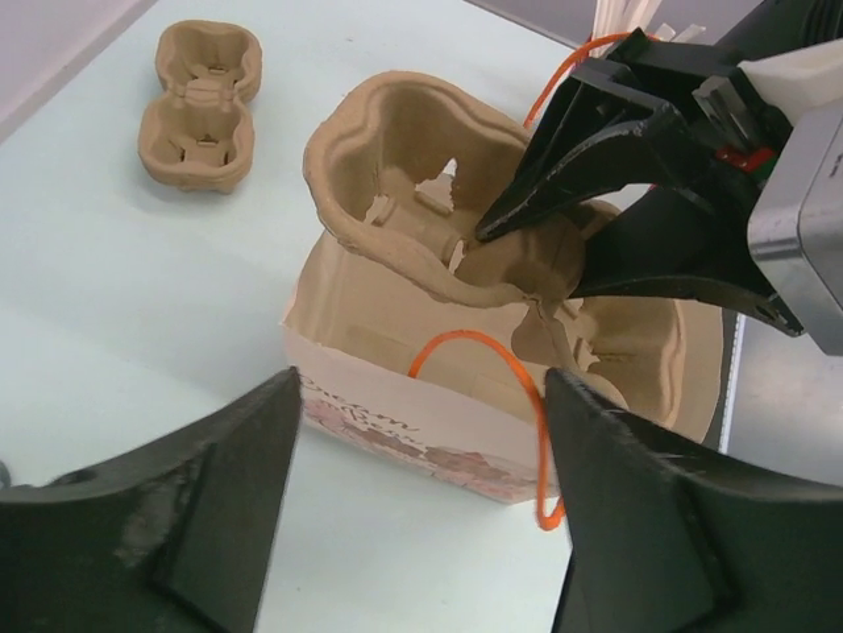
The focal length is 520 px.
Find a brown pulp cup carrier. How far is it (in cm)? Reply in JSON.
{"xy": [198, 131], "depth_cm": 55.2}
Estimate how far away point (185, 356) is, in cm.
48.6
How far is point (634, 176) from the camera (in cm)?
15.9
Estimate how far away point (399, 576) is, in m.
0.442
